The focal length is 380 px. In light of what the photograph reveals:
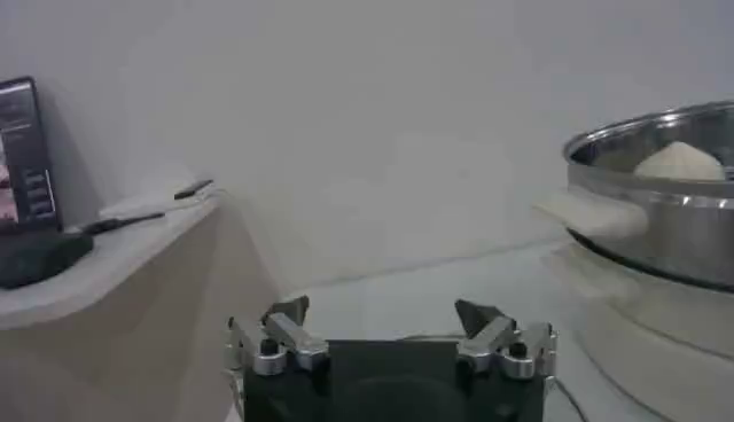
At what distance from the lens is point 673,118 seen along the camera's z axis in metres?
0.42

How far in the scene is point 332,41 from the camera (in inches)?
22.90

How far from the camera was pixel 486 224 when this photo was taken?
656 mm

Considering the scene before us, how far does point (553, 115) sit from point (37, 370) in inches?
44.78

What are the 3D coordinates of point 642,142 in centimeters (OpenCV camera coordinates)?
(31.7, -7.8, 42.7)

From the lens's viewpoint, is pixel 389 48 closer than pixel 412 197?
Yes

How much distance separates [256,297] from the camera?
733 mm

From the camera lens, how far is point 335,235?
680 mm

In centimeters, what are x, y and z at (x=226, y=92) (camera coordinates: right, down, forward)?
(-22.4, -19.4, 61.4)

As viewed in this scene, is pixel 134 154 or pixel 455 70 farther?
pixel 134 154

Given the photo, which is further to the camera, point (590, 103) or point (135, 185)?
point (135, 185)

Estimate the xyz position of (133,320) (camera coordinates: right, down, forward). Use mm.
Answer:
(-467, 220, 760)

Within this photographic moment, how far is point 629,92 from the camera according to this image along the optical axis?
1.896 feet

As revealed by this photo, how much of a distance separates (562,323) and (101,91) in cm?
77.6

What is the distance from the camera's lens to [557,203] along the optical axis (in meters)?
0.33

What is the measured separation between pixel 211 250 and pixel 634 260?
0.64 meters

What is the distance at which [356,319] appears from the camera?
1.907ft

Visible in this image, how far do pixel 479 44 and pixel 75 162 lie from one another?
71.0 cm

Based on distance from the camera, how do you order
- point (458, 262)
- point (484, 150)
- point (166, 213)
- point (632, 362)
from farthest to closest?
point (458, 262)
point (484, 150)
point (166, 213)
point (632, 362)

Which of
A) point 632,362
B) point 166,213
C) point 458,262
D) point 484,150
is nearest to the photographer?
point 632,362

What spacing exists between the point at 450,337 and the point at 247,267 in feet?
1.32

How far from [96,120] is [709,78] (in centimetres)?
97.4

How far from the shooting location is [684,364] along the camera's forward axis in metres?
0.29
